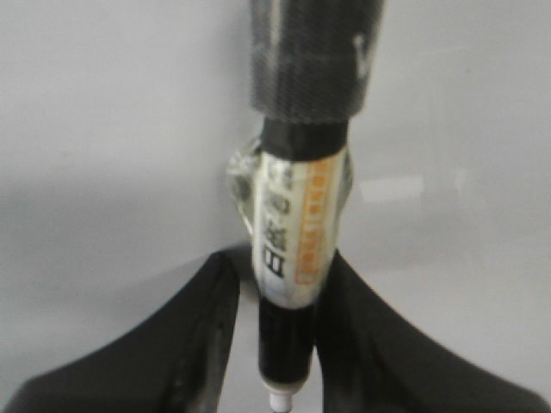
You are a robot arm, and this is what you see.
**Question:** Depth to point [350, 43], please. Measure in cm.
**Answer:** 6.6 cm, roughly.

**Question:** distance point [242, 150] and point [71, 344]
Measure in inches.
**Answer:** Best guess: 3.5 in.

